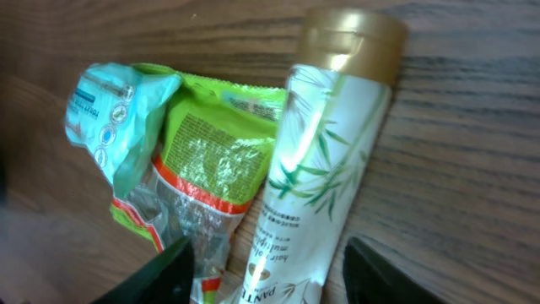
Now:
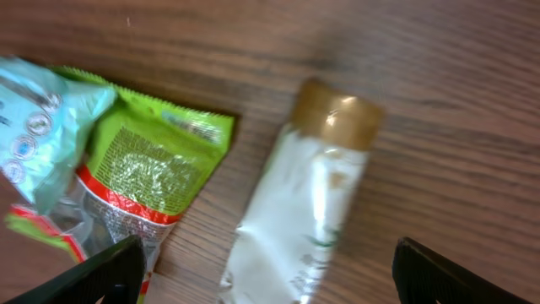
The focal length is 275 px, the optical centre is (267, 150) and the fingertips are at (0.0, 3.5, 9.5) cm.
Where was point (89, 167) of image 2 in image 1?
[161, 155]
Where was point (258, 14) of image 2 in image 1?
out of view
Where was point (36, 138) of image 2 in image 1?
[117, 126]
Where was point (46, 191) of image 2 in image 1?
[124, 175]
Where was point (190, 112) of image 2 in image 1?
[247, 88]
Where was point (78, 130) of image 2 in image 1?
[148, 117]
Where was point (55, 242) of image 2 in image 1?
[142, 233]
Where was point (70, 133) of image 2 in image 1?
[141, 120]
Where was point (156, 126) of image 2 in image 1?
[219, 110]
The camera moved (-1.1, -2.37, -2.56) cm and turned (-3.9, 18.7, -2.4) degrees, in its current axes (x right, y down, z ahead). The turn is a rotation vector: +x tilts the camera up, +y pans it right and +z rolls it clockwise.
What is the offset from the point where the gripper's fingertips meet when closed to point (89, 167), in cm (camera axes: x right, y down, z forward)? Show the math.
Same point in image 1: (161, 155)
Lens distortion: small
With the camera's turn undone = (161, 155) rotated by (3.9, -18.7, 2.4) degrees = (38, 128)
Disparity in x = 38 - 89 = -51 px
Pixels from centre = 38 - 267 = -229 px
Depth = (focal length * move right - pixels from centre * move ahead) / disparity = (275 * (-1.1) - (-229) * (-2.56)) / (-51) = (-302.5 - 586.24) / (-51) = -888.74 / (-51) = 17.4 cm
Right of the camera = (x - centre x) * depth / focal length = (89 - 267) * 17.4 / 275 = -11.3 cm
Down from the camera = (y - centre y) * depth / focal length = (167 - 150) * 17.4 / 275 = 1.1 cm
From the fingertips = (right, down, depth) - fingertips = (-11.3, 1.1, 17.4) - (0.0, 3.5, 9.5) = (-11.3, -2.4, 7.9) cm
If I closed now, would that point be between the fingertips? no
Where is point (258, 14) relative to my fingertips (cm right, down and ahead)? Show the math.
Same point in image 1: out of view, so can't triangulate
Depth by eye ~ 17.5 cm
Right of the camera = (x - centre x) * depth / focal length = (258 - 267) * 17.5 / 275 = -0.6 cm
Down from the camera = (y - centre y) * depth / focal length = (14 - 150) * 17.5 / 275 = -8.7 cm
From the fingertips = (right, down, depth) - fingertips = (-0.6, -8.7, 17.5) - (0.0, 3.5, 9.5) = (-0.6, -12.2, 8.0) cm
If I closed now, would that point be between the fingertips? no
